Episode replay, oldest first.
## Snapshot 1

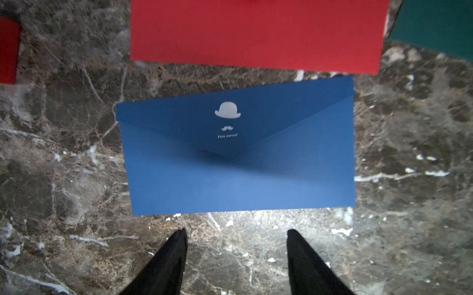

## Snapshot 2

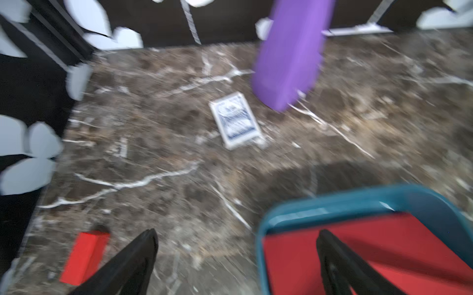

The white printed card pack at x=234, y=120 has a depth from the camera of thirty-one centimetres.
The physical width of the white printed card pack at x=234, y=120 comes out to seven centimetres.
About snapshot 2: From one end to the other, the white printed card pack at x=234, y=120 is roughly ten centimetres.
